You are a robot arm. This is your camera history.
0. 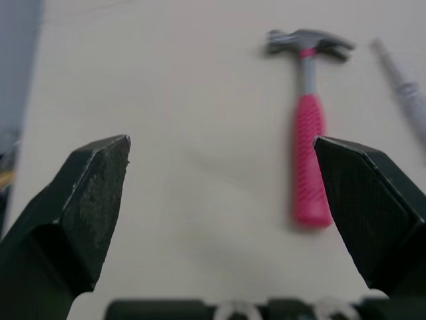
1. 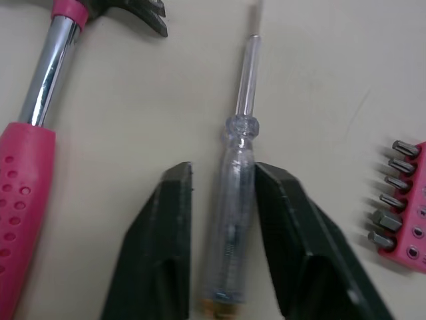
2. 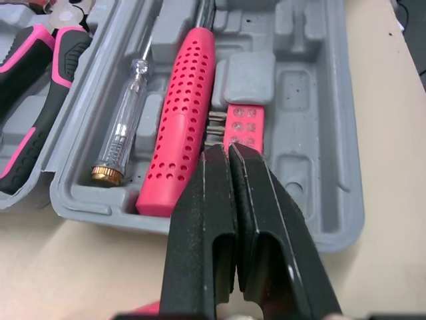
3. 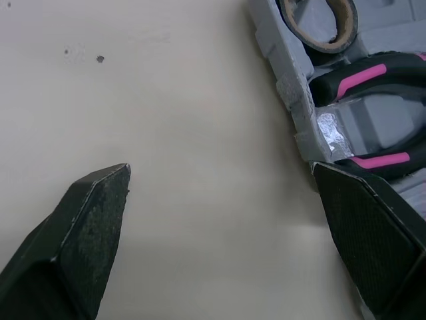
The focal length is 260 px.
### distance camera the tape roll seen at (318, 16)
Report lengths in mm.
114 mm

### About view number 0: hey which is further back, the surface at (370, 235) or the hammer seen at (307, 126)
the hammer seen at (307, 126)

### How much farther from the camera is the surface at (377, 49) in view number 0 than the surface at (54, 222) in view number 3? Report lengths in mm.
174 mm

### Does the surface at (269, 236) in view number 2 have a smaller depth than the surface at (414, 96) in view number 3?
yes

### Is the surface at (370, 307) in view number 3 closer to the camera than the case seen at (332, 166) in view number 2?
yes

